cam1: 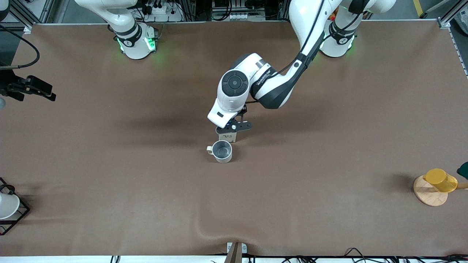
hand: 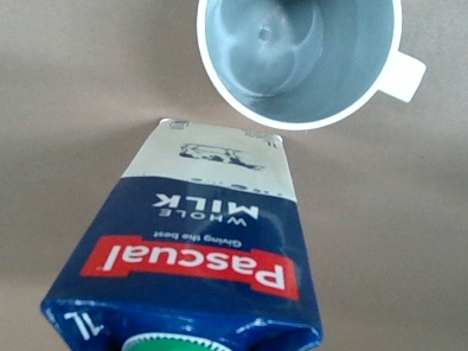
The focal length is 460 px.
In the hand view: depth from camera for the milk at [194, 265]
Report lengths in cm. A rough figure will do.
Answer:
The camera sees the milk at [194, 265] at a depth of 12 centimeters.
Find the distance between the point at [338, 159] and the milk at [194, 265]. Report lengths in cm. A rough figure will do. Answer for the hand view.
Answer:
Between the point at [338, 159] and the milk at [194, 265], the distance is 21 centimeters.
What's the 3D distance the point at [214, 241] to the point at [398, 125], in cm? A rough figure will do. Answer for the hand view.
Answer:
The point at [214, 241] and the point at [398, 125] sit about 21 centimeters from each other.
